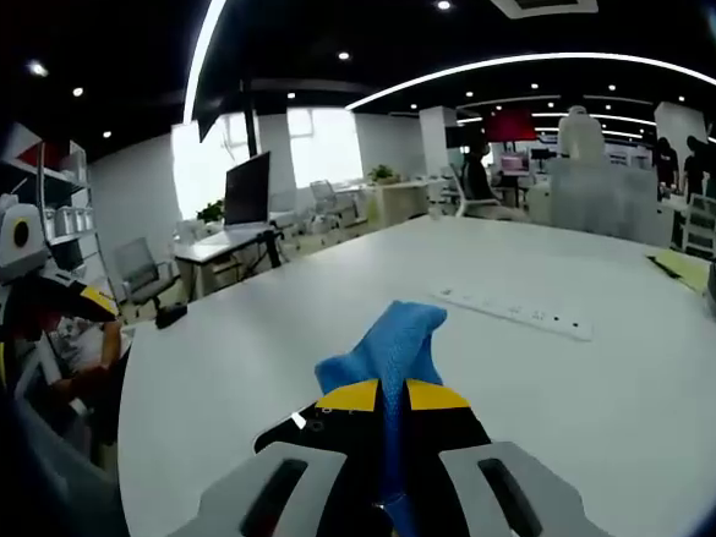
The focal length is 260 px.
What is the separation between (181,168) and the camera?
10.922 ft

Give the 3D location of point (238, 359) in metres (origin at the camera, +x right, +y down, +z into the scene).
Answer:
(-0.187, 0.138, 0.350)

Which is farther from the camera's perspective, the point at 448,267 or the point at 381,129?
the point at 381,129

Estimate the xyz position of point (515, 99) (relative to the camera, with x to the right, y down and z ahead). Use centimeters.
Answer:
(350.2, -390.8, 413.8)

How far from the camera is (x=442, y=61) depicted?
9.862 ft

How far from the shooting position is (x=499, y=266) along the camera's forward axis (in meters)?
0.503

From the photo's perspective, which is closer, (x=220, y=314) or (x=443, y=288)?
(x=443, y=288)

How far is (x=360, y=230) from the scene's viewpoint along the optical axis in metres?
4.193

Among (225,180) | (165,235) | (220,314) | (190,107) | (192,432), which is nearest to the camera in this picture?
(192,432)

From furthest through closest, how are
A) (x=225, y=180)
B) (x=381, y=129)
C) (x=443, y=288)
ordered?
(x=381, y=129) > (x=225, y=180) > (x=443, y=288)

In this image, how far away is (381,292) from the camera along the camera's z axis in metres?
0.489

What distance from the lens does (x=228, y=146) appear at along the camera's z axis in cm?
372.5

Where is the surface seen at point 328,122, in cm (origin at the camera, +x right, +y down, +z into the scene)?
(-67.5, -306.0, 481.4)

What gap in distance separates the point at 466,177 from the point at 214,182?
152.08 inches

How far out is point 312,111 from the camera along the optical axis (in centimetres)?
457.4

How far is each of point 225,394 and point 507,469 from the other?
338mm

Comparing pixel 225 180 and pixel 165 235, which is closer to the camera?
pixel 225 180

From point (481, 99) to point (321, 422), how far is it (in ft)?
21.659

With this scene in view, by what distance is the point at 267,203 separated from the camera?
2.383 feet

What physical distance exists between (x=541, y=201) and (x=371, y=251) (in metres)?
2.183

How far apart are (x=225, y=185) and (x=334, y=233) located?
3418 millimetres

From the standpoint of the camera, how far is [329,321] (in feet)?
1.386

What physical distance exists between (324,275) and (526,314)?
0.448 m
